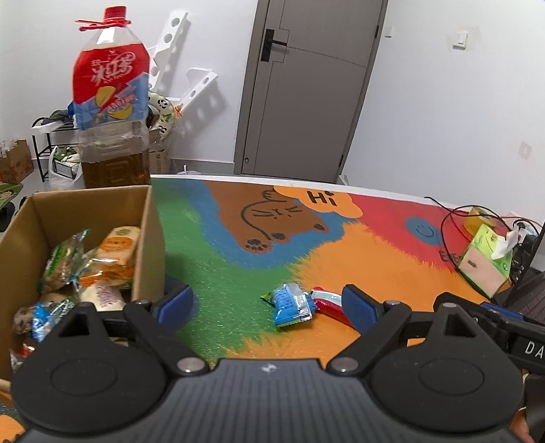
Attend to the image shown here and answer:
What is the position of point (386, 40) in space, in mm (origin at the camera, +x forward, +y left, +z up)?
(1334, -777, 1221)

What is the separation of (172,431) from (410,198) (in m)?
0.628

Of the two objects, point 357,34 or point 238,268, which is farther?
point 357,34

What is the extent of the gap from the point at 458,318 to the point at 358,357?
52mm

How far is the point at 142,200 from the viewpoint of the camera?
9.35 inches

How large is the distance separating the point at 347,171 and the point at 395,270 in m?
1.737

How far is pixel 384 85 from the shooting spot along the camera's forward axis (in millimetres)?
1437

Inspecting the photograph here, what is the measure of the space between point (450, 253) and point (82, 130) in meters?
0.618

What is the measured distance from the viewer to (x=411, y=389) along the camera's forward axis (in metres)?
0.045

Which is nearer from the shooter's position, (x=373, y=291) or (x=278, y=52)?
(x=373, y=291)

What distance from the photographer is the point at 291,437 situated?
0.037 meters

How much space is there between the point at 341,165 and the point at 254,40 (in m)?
1.179

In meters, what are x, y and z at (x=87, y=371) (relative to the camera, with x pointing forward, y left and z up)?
(0.046, 0.047, -0.038)

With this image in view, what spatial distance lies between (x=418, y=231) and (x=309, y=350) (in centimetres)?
34.1

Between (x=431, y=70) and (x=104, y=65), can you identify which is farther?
(x=431, y=70)

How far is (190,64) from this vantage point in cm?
141.8

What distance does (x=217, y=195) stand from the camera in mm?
422

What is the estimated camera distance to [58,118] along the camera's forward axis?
1291mm

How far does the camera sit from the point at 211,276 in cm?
28.9

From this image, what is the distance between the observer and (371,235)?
407 mm

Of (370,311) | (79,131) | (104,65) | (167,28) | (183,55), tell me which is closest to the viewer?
(370,311)

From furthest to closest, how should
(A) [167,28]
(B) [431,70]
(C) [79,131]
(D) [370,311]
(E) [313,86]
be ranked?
(E) [313,86] → (A) [167,28] → (B) [431,70] → (C) [79,131] → (D) [370,311]

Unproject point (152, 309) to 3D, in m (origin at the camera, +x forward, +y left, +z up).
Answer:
(0.095, 0.049, -0.036)
